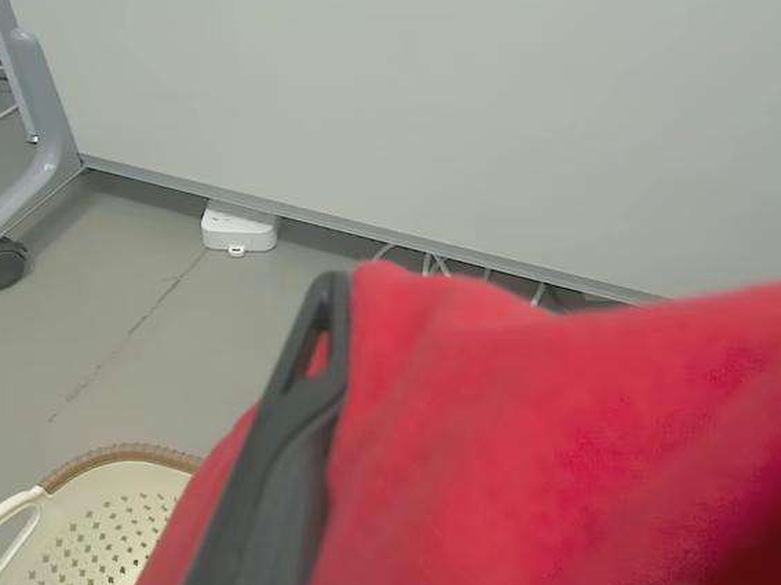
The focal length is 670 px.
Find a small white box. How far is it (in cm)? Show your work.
Pixel: (238, 231)
Edges: (202, 223), (275, 241)
Span in pixels = sqrt((275 - 202)**2 + (241 - 223)**2) = 75 px
True span ~ 9.4 cm
Distance = focal length * true span / span in pixels = 670 * 9.4 / 75 = 84.0 cm
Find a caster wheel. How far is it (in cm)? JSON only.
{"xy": [0, 266], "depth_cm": 78.2}
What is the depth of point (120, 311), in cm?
76.8
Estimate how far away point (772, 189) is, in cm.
55.5
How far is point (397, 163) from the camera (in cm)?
68.3
